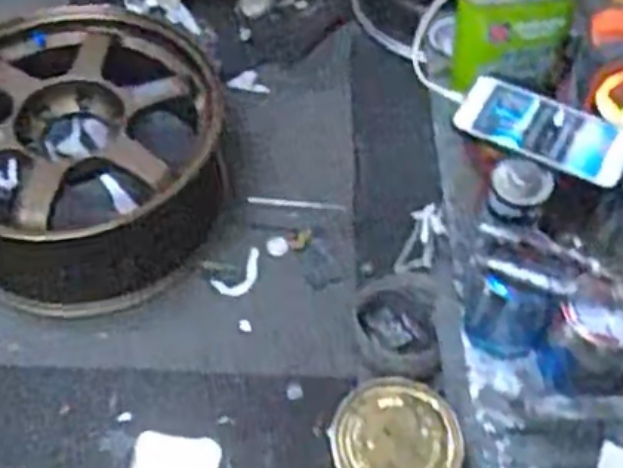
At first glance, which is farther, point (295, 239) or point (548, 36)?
point (295, 239)

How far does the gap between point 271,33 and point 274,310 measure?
2.205 ft

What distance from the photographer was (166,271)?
1.555 metres

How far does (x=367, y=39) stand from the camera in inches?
74.09

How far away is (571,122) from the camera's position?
88.0 cm

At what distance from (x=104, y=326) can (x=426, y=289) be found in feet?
1.704

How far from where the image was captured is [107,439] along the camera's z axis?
139.5 cm

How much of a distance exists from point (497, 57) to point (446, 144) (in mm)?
126

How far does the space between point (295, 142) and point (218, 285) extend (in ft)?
1.417

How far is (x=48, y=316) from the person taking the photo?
1497mm

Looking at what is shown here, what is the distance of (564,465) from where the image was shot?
2.661 ft

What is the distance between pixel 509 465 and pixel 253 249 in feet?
2.712

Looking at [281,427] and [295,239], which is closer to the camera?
[281,427]

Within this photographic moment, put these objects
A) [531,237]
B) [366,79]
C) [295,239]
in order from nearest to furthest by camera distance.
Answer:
[531,237]
[295,239]
[366,79]

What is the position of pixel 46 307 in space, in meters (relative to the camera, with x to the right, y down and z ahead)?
(-0.426, 0.116, 1.497)

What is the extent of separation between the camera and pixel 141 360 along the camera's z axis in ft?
4.770

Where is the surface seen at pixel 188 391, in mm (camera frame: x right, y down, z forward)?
(-188, 237, 1437)

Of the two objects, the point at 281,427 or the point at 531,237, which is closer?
the point at 531,237

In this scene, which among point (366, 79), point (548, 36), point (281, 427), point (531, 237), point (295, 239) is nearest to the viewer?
point (531, 237)

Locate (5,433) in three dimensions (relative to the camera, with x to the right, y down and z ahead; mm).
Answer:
(-456, 293, 1401)

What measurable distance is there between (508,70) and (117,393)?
806mm

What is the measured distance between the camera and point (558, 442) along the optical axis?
2.680 feet

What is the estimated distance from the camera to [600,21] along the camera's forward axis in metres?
0.878
